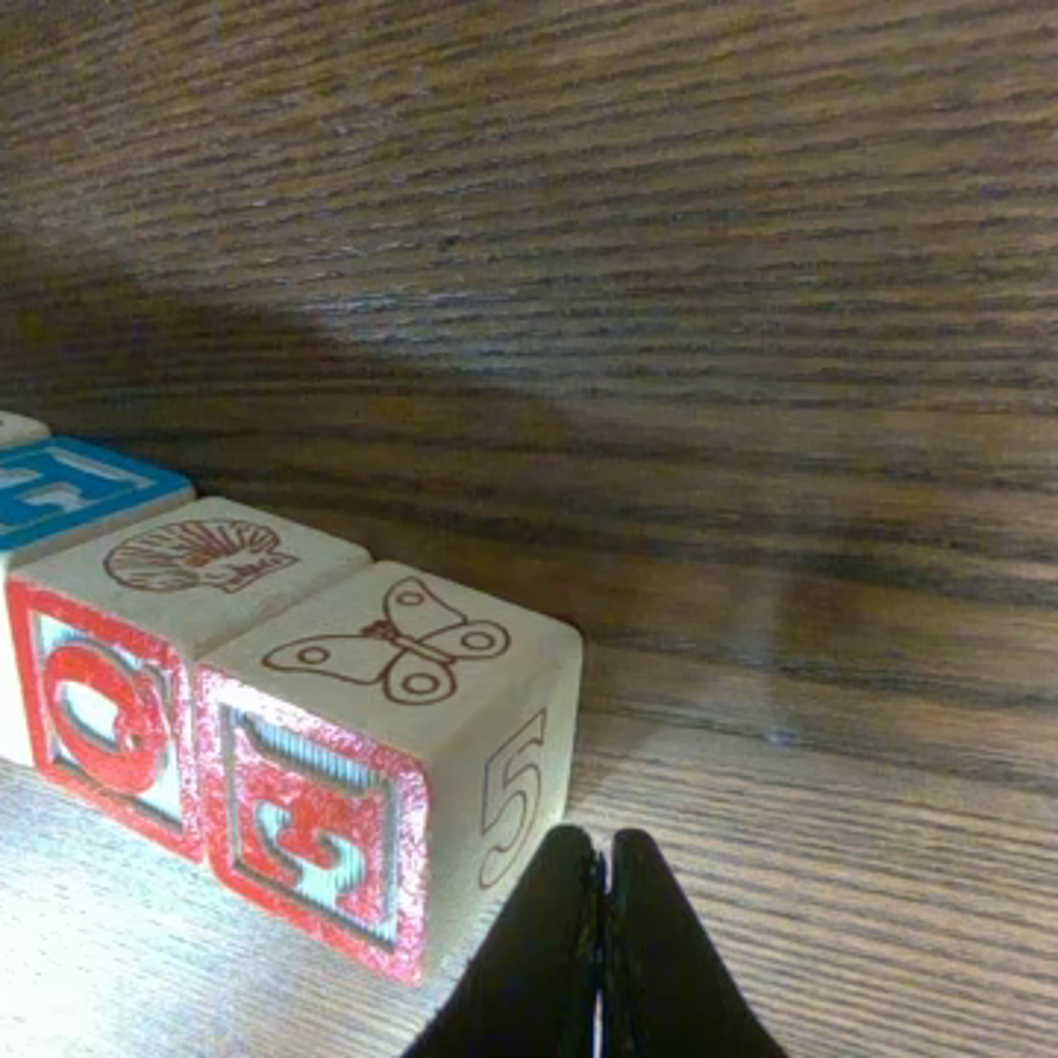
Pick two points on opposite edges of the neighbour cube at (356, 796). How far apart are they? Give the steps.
Real size: about 4.2 cm
Edge pixels: (305, 930), (440, 579)
Apparent size = sqrt((440 - 305)^2 + (930 - 579)^2) = 376 px
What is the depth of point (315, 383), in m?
0.119
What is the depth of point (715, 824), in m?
0.112
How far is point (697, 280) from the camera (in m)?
0.093
